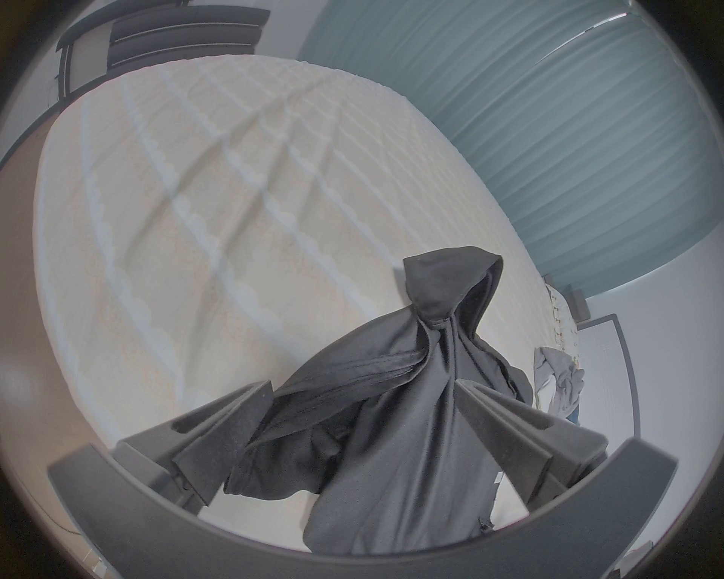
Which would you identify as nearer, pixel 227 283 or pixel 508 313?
pixel 227 283

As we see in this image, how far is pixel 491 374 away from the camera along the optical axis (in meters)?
0.259

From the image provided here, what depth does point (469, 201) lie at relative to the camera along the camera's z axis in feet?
1.752

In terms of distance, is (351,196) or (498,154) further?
(498,154)

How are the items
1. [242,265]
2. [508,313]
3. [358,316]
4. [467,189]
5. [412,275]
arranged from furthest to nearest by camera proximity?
[467,189]
[508,313]
[412,275]
[358,316]
[242,265]

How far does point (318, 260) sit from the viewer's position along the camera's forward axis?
17.9 cm

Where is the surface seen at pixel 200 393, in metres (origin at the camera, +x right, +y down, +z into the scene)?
(-0.106, 0.069, 0.097)

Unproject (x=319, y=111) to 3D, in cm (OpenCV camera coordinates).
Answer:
(-7.5, -32.8, 27.9)

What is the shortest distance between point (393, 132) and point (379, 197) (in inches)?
12.69

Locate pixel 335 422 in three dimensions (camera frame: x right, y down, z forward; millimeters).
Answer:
(-20, 104, 133)

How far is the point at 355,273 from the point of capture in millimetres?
197

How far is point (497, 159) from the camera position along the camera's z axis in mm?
993

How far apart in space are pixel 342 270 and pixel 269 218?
86 mm

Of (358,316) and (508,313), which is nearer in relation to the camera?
(358,316)

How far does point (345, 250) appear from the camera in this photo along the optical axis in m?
0.200

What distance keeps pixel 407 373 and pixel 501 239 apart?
691mm

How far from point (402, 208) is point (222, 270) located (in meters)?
0.260

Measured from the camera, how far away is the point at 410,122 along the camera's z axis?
579 mm

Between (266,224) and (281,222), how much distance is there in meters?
0.015

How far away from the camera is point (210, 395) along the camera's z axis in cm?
10.0

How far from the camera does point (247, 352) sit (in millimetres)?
123

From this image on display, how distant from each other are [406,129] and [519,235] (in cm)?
125.4

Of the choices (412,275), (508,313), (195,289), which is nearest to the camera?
(195,289)
